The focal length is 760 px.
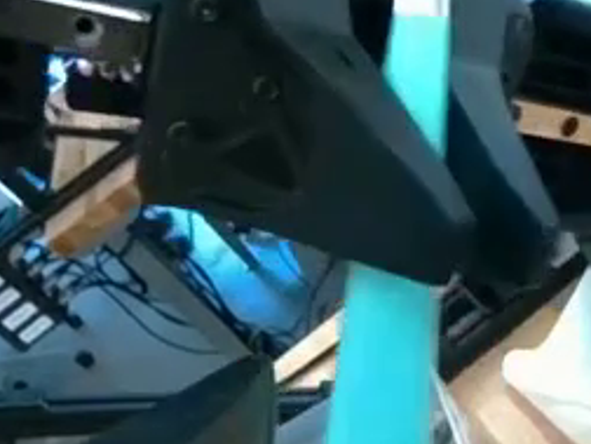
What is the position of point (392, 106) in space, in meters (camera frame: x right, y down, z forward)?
(0.016, -0.019, 0.127)

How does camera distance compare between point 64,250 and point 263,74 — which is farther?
point 64,250

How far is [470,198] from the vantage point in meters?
0.13

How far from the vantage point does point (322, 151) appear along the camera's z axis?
0.13m

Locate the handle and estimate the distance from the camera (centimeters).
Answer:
(381,388), 12.9 centimeters

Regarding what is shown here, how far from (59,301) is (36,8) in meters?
1.60

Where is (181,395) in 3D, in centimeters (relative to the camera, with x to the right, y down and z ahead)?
(-1.3, 2.1, 9.5)

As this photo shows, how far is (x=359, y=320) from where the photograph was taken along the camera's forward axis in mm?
130

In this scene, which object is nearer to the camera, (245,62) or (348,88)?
(348,88)

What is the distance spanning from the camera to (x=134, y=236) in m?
1.62

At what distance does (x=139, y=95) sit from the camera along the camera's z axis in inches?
6.64

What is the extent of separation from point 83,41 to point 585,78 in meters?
0.12

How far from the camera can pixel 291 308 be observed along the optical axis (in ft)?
7.73

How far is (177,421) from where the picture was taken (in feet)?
0.28

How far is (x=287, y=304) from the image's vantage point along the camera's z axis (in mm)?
2397

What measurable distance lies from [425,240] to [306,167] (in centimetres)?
3.1

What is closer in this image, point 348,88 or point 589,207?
point 348,88

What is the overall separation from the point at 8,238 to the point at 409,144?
162.4 cm
